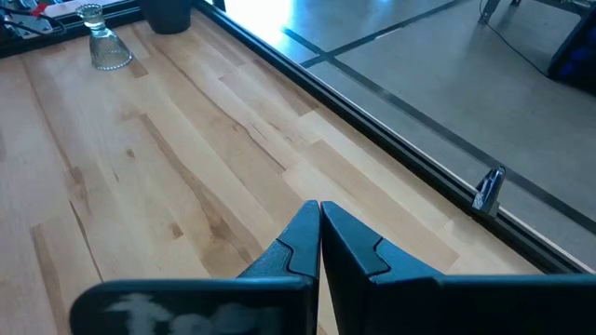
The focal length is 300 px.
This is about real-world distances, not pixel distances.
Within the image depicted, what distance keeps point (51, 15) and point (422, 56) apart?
2164 millimetres

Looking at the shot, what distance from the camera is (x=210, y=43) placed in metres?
0.597

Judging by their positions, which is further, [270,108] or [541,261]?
[270,108]

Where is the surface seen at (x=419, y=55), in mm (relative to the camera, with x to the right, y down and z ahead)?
(899, -804, 2183)

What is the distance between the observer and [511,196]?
4.591 feet

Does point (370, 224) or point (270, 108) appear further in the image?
point (270, 108)

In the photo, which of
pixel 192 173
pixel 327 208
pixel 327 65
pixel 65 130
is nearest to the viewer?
pixel 327 208

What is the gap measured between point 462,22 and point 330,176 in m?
2.788

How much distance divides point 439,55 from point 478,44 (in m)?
0.390

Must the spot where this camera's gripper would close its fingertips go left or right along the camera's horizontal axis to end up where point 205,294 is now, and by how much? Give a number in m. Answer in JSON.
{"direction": "left", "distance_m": 0.021}

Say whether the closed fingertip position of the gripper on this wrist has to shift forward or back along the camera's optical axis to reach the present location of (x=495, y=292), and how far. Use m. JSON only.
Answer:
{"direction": "back", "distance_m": 0.075}

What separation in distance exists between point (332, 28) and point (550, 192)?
73.40 inches

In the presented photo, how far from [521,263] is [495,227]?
0.141ft

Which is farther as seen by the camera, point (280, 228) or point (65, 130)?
point (65, 130)

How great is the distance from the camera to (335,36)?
2.364 m

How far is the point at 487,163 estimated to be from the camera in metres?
1.529

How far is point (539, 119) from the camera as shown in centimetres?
175.0

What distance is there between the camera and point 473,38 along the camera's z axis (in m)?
2.337

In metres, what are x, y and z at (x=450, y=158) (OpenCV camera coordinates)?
(0.793, -0.036, 1.543)

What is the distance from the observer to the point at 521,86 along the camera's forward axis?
195.9 centimetres

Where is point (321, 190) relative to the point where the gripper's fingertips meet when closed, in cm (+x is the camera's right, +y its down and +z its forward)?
(2.1, 1.2, 26.8)

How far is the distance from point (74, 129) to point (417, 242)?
48.7cm

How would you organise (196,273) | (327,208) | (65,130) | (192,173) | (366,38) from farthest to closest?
(366,38), (65,130), (192,173), (196,273), (327,208)

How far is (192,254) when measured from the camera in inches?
12.58

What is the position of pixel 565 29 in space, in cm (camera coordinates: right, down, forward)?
(222.2, -112.3, 245.6)

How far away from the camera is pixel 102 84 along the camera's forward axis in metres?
0.503

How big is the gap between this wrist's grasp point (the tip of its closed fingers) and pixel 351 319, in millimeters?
41
